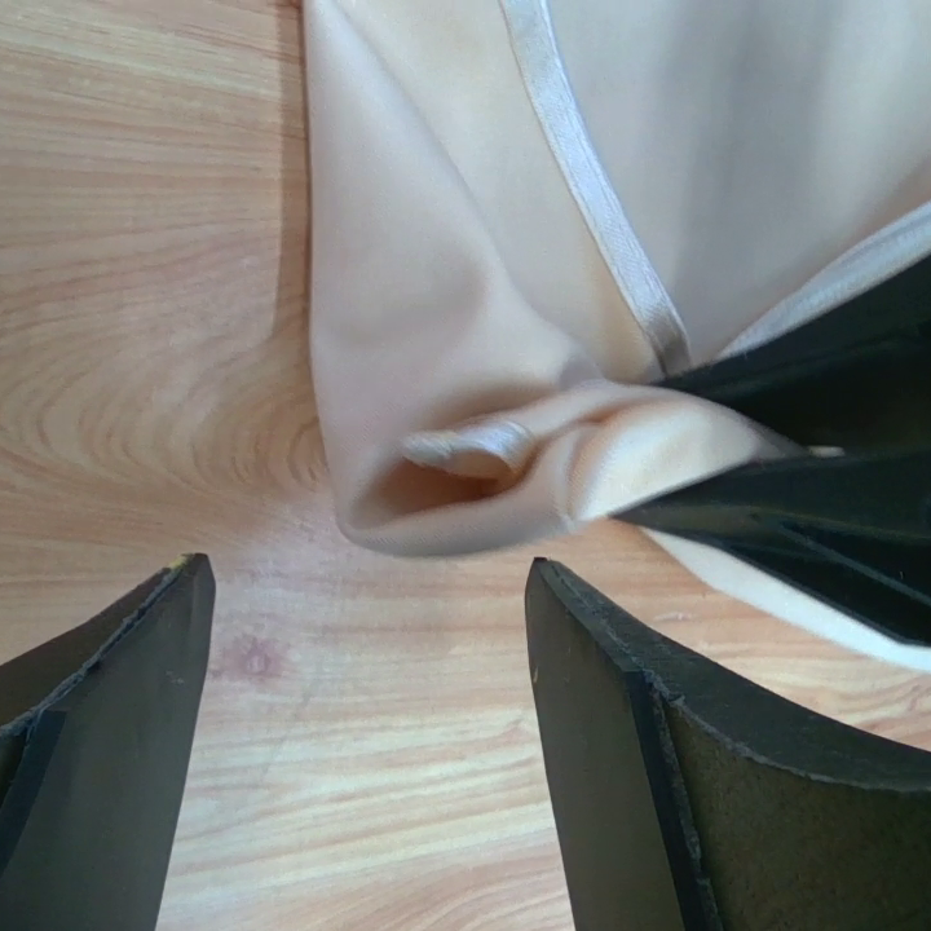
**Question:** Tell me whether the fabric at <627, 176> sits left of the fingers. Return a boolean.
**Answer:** False

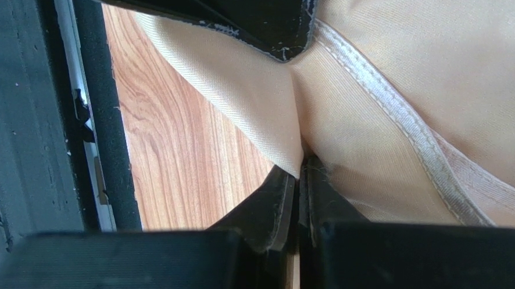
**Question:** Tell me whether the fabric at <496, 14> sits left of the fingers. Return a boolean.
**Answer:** False

